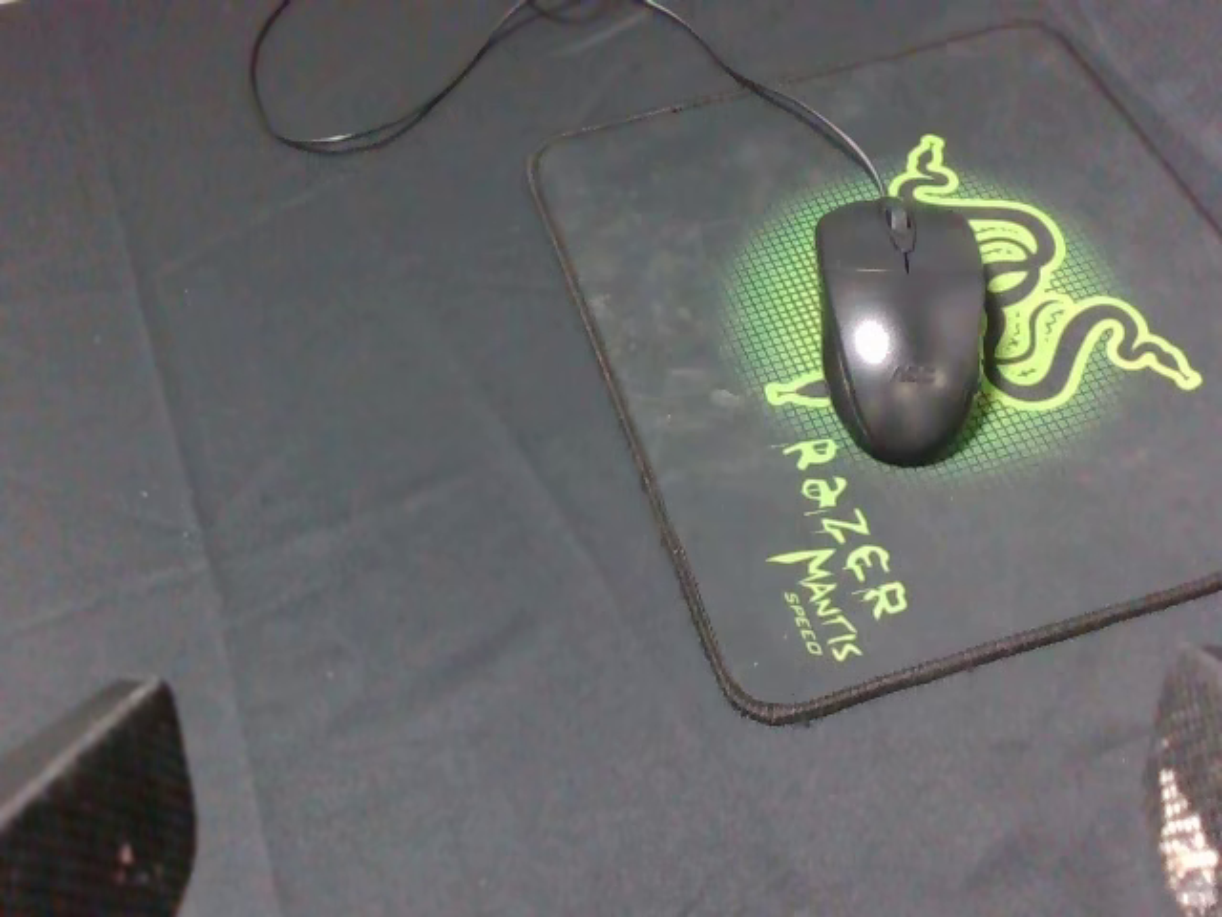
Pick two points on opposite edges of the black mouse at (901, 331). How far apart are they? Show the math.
Real size ~ 5.3 cm
Edges: (823, 336), (981, 327)
Size in pixels = sqrt((981 - 823)**2 + (336 - 327)**2) = 158 px
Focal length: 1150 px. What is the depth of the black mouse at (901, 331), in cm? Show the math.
Distance = focal length * real size / size in pixels = 1150 * 5.3 / 158 = 38.6 cm
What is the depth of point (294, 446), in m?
0.424
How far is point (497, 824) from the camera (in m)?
0.348
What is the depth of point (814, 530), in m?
0.392
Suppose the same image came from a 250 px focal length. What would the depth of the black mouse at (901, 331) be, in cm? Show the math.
Distance = focal length * real size / size in pixels = 250 * 5.3 / 158 = 8.4 cm
